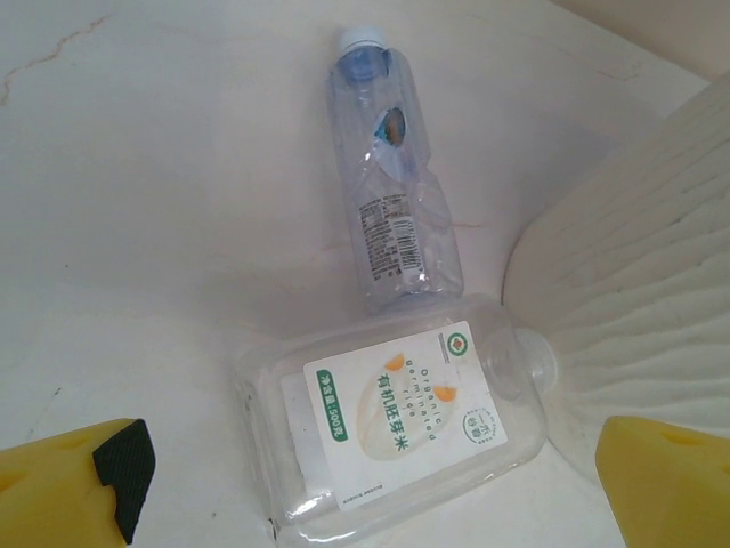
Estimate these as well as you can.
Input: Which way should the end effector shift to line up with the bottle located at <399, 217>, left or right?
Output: right
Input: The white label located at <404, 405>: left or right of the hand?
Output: right
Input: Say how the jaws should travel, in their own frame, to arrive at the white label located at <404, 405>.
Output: right 15 mm, down 66 mm, forward 84 mm
